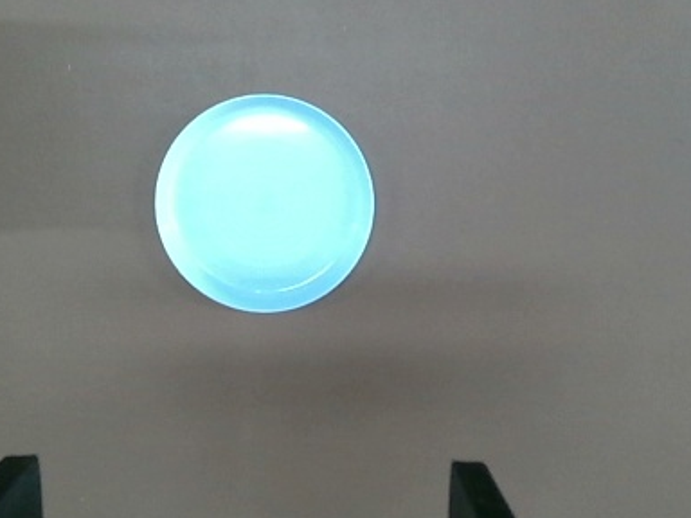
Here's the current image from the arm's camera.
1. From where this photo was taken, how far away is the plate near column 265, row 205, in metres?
Depth: 0.593 metres.
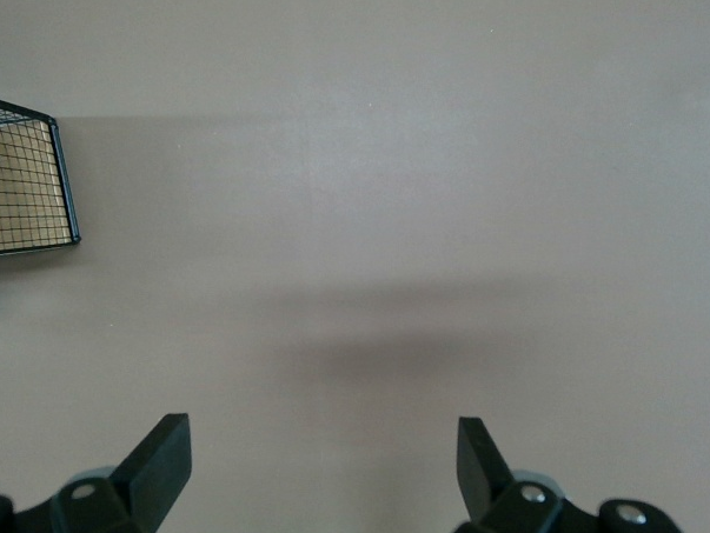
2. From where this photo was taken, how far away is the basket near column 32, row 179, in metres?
Depth: 0.547 metres.
